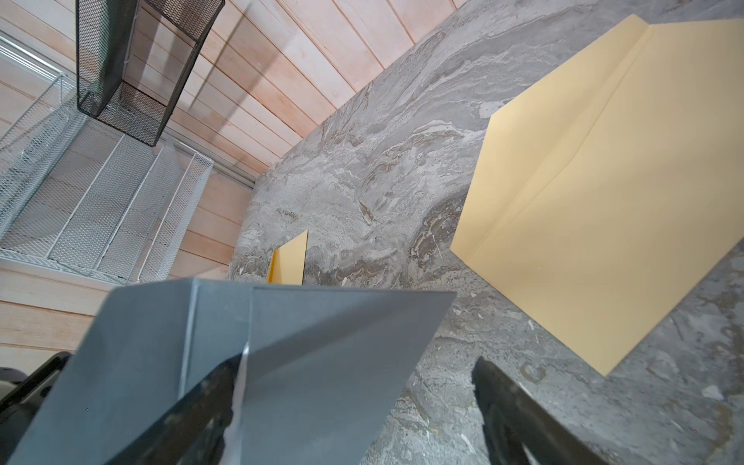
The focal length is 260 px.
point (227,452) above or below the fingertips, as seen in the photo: below
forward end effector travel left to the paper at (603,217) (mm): 105
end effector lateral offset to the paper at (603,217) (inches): right 7
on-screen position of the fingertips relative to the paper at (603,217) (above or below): below
